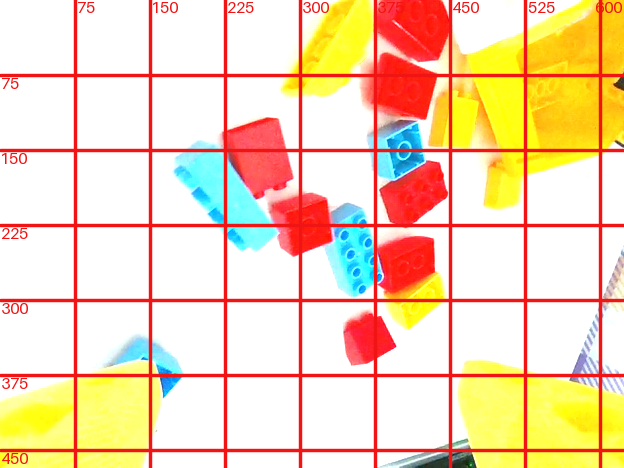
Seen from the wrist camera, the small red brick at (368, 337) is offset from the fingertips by 50 millimetres to the right.
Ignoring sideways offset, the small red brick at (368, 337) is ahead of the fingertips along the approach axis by 173 millimetres.
